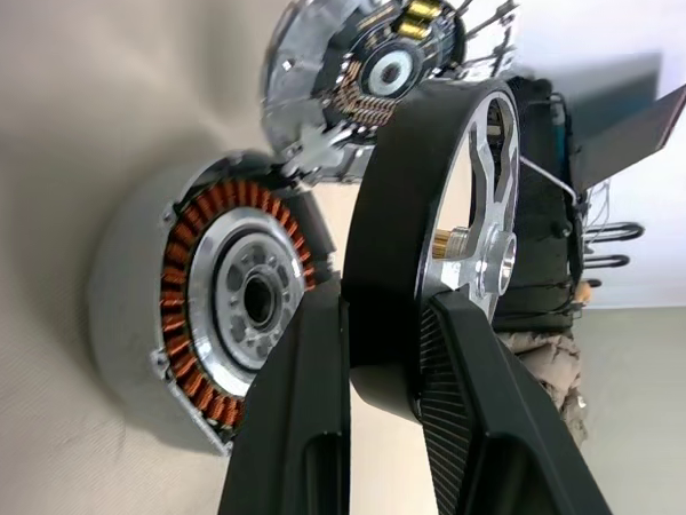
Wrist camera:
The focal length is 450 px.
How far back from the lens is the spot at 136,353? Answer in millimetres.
Close to 112mm.

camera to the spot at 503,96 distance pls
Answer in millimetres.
It's roughly 134mm from the lens.

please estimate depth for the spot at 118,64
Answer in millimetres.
140mm or so.

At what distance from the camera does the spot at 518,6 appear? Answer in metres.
The camera is 0.148m from the spot at 518,6.

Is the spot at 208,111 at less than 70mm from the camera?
No.

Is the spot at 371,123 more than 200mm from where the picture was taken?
No.

